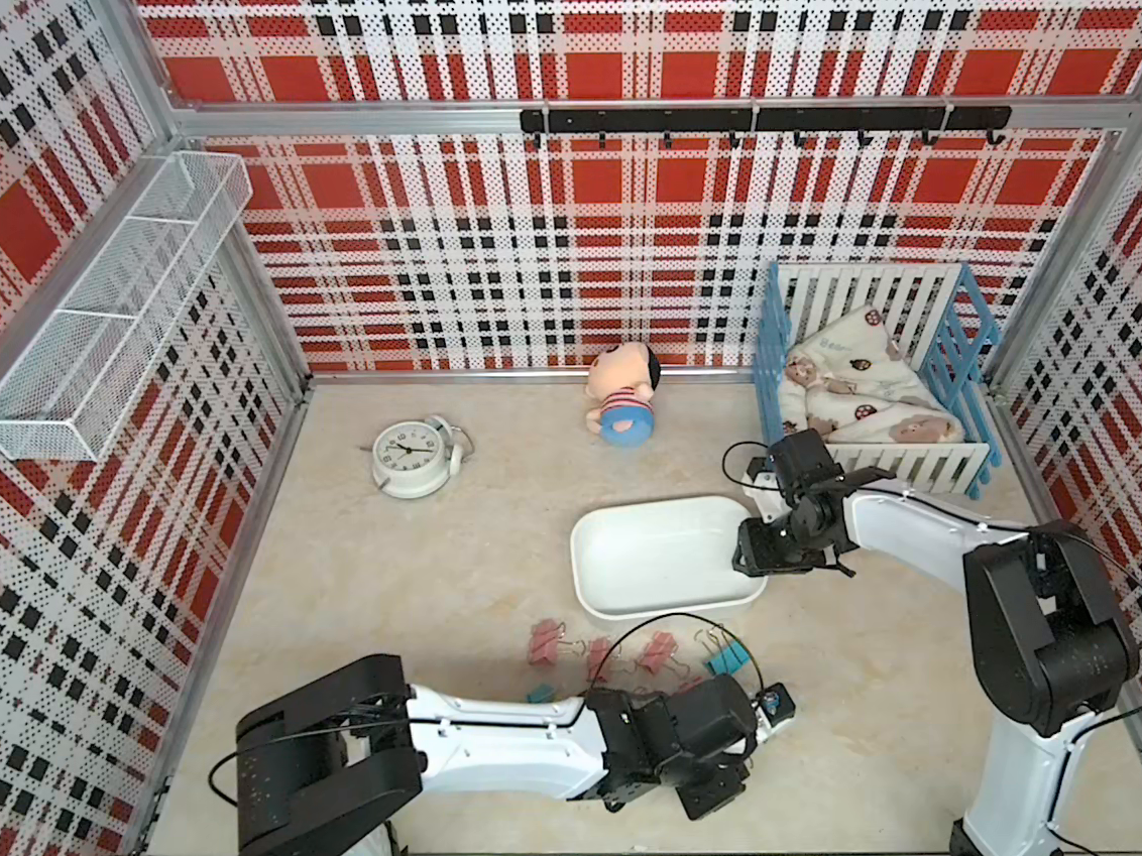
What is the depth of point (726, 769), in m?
0.717
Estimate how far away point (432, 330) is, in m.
1.233
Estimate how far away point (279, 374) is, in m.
1.224
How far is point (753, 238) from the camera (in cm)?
109.7
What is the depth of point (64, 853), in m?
0.748
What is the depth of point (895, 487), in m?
0.697
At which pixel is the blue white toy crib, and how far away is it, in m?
(894, 367), 1.183 m
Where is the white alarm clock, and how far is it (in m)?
(413, 460), 1.075 m
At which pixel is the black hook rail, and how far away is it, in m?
(534, 123), 0.899 m
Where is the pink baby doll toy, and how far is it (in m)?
(623, 376), 1.131 m
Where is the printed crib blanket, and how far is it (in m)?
(851, 381), 1.191 m
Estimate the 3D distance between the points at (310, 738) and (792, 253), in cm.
92.8
